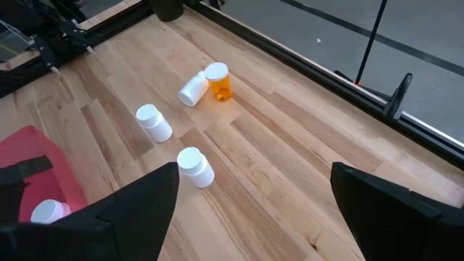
[INFO] the white cap at x=216, y=71 lateral position vs fingertips: left 4.8cm
[INFO] fingertip plane to the white cap at x=216, y=71: 35.0cm
[INFO] the white cap at x=216, y=71 vertical alignment error from the gripper axis, hand camera: up 0.5cm
